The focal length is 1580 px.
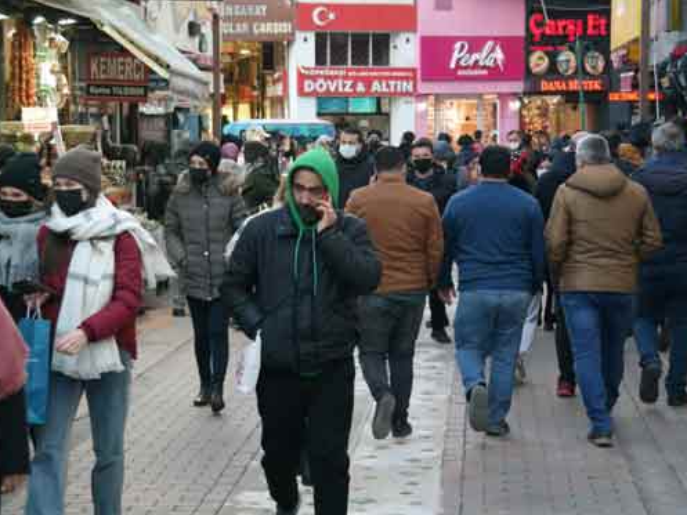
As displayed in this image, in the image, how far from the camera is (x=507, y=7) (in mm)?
51599

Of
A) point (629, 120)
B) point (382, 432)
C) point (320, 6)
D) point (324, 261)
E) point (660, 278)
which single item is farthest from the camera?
point (320, 6)

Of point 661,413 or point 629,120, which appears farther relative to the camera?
point 629,120

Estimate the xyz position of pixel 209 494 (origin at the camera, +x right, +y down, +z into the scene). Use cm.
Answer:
(-72, 128, 849)

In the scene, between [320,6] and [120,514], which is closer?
[120,514]

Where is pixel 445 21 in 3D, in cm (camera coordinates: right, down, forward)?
(334, -771, 5160)

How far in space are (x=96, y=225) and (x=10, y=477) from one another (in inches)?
70.7

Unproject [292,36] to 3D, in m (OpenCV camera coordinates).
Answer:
(-1.64, -7.09, 50.58)

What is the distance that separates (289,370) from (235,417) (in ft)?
13.9

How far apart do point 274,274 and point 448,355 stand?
24.1 feet

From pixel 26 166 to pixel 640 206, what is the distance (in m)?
4.39

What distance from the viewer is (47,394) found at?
21.3ft

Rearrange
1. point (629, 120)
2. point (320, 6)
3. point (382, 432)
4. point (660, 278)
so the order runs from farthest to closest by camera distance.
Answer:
point (320, 6), point (629, 120), point (660, 278), point (382, 432)

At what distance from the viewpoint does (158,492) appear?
28.1ft

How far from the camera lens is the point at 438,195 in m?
15.3

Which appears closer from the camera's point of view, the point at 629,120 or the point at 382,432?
the point at 382,432

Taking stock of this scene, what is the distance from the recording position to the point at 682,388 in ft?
36.7

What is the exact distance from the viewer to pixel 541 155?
2070cm

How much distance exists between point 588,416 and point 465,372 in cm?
90

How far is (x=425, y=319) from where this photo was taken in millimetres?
16770

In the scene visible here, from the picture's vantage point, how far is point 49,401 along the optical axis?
673cm

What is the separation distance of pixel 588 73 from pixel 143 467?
43.3 m

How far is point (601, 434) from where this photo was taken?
9822mm
